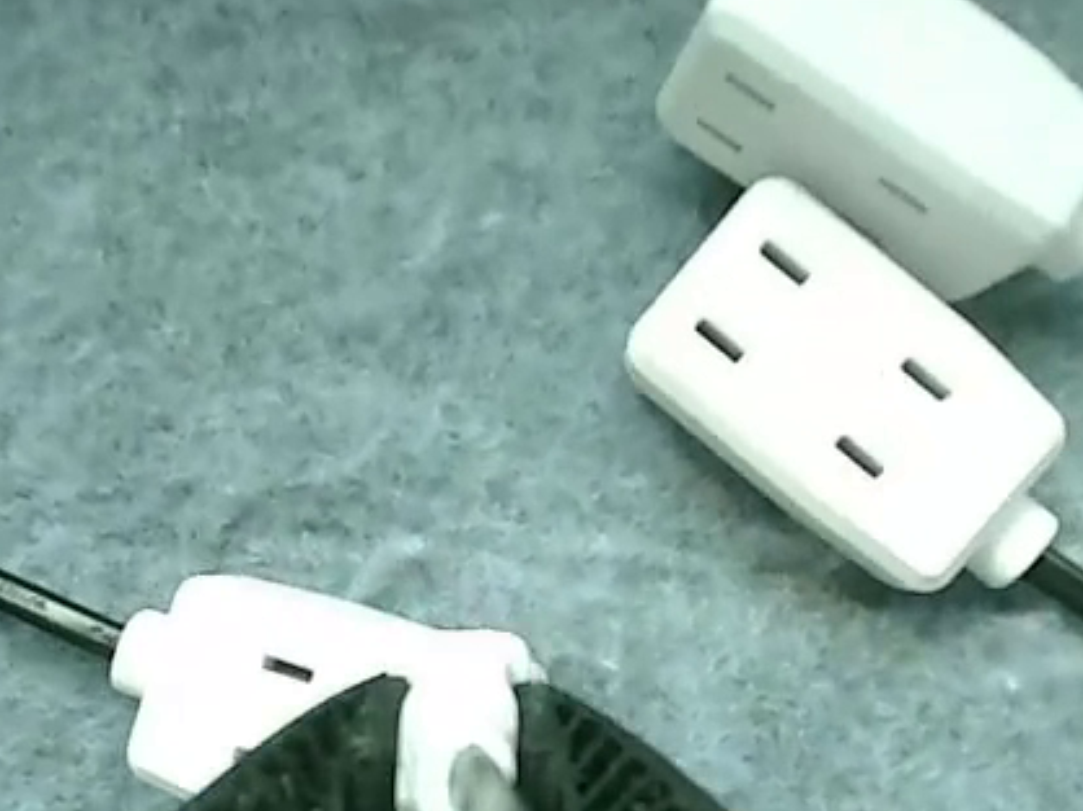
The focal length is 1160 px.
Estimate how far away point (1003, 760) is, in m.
0.153
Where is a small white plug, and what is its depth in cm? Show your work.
Location: (830, 379)
Opposite edges: (686, 260), (1042, 550)
Apparent span = sqrt((1042 - 686)**2 + (550 - 260)**2) = 459 px
Real span ~ 5.7 cm
Depth = focal length * real span / apparent span = 1160 * 5.7 / 459 = 14.4 cm
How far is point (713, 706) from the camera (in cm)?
15.9
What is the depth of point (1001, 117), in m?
0.133
